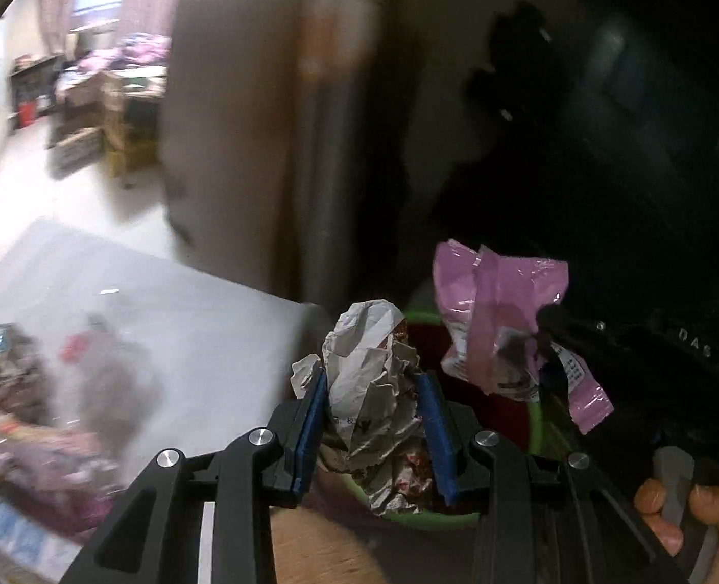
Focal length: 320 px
Q: Report the depth value at pixel (129, 237). A rough figure will do.
A: 36 inches
Q: Relative to the camera, is pixel (353, 83) farther off than pixel (231, 70)? True or false?
A: False
Q: I need to know which is nearer the camera, pixel (354, 225) or pixel (261, 424).
A: Pixel (261, 424)
Q: Work out how far pixel (120, 326) is from the camera's viewpoint. A rough figure will do.
A: 10 inches
Q: Can you tell how far pixel (370, 118) is from the camera? A rough figure will do.
A: 9 inches
